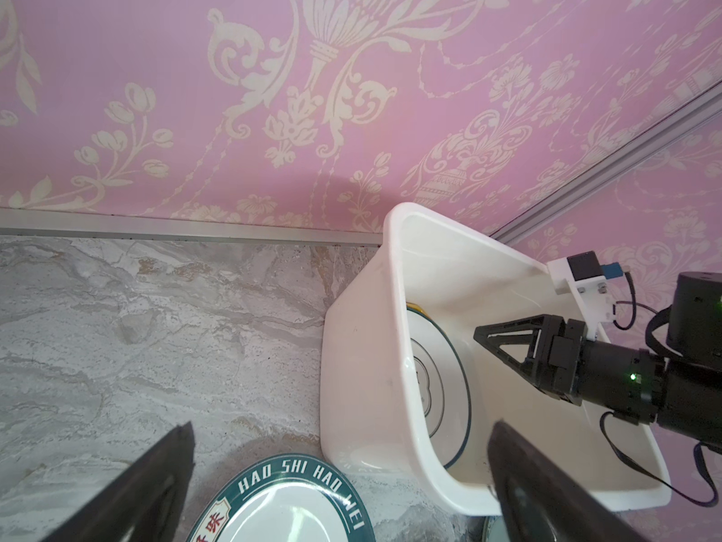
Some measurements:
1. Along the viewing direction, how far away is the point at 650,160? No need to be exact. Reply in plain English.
Its depth is about 22 inches.
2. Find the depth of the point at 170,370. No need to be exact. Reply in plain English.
That's 11 inches.
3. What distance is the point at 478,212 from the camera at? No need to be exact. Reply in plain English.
Approximately 25 inches.
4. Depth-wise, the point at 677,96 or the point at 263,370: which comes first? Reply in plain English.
The point at 263,370 sits closer.
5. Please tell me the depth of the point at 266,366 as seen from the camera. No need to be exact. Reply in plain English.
13 inches from the camera.
